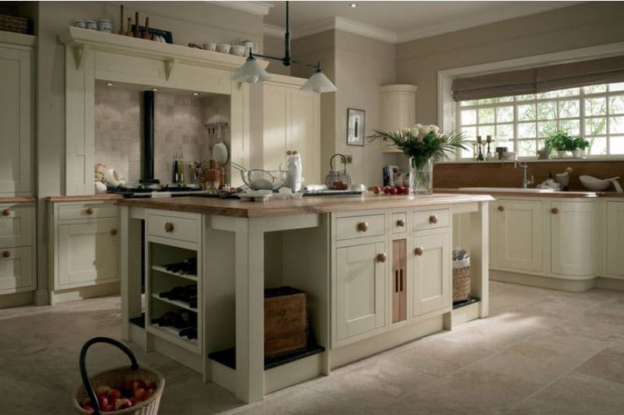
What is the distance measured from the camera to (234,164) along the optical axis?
5410 mm

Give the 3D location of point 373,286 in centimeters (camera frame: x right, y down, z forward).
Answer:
(33, 43, 294)

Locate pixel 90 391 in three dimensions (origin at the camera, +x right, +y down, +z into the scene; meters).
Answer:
(-0.75, 0.62, 1.84)

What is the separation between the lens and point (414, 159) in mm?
3850

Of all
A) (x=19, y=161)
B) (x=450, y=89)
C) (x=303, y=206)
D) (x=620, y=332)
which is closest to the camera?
(x=303, y=206)

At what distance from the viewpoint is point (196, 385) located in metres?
2.62

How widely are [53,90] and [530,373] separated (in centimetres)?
399

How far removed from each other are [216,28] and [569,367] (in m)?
4.35

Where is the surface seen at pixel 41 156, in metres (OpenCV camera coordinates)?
(-2.15, -0.41, 4.32)

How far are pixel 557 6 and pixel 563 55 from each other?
510mm

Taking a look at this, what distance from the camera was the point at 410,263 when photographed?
3176 millimetres

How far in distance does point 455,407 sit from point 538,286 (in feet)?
9.97

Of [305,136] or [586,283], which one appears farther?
[305,136]

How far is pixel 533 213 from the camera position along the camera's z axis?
16.3 feet

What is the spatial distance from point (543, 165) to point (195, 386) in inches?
180

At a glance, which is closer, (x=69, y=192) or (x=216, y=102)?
(x=69, y=192)

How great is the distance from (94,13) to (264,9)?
184 cm

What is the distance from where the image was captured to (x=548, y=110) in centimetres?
603

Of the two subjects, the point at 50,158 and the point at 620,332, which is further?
the point at 50,158

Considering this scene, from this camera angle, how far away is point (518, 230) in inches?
201

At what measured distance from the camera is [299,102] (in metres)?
6.33

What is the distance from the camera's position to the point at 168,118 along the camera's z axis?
5.52 metres

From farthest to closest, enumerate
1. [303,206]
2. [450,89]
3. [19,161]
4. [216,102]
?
[450,89]
[216,102]
[19,161]
[303,206]
